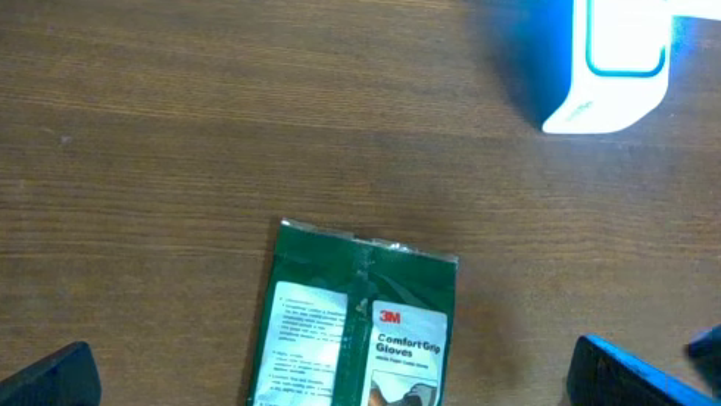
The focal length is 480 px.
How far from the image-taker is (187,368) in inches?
12.29

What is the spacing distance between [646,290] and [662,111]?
17.8cm

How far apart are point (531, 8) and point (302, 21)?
0.224 meters

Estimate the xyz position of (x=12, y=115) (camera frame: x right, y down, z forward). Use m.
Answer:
(-0.247, -0.062, 0.324)

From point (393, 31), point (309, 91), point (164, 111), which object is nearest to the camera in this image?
point (164, 111)

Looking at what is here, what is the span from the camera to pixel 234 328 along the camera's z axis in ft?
1.069

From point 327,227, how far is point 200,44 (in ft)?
0.579

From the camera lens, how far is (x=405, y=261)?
0.364 m

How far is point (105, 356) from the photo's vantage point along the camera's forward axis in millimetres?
302

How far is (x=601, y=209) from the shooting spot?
1.388 feet

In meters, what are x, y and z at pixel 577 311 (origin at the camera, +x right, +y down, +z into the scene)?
(0.174, 0.087, 0.393)

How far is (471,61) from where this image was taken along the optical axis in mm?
429

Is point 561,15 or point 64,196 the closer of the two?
point 64,196

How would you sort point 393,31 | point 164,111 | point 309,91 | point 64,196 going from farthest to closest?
point 393,31 > point 309,91 > point 164,111 > point 64,196

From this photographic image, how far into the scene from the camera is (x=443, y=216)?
0.385 metres

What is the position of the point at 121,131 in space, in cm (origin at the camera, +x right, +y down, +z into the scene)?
(-17.5, -5.2, 34.0)

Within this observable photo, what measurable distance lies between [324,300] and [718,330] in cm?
22.4

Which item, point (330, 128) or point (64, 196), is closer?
point (64, 196)

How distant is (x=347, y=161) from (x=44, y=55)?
240mm

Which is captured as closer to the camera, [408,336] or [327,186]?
[408,336]

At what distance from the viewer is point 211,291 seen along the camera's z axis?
1.077 feet

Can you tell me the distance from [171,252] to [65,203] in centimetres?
8.0

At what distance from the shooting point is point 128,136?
0.340 meters
